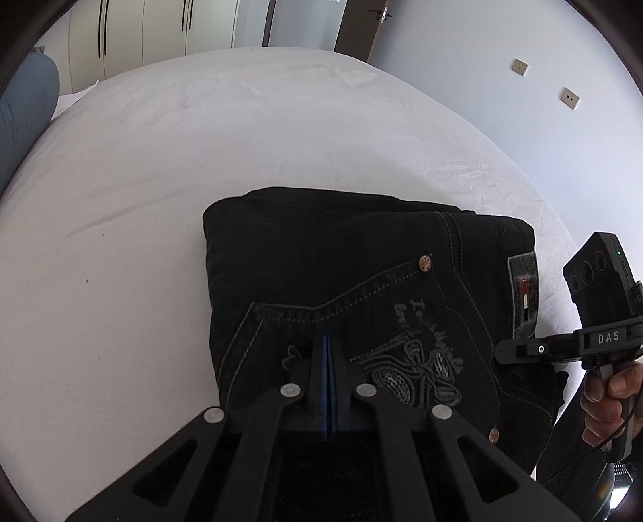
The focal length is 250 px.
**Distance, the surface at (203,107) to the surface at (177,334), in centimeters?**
32.8 centimeters

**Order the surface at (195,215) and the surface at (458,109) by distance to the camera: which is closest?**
the surface at (195,215)

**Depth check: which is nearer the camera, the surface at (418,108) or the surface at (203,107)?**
the surface at (203,107)

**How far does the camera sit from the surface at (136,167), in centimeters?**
19.5 centimeters

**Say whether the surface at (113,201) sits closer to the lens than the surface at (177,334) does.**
nope

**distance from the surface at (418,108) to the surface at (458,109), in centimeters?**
141.4 centimeters

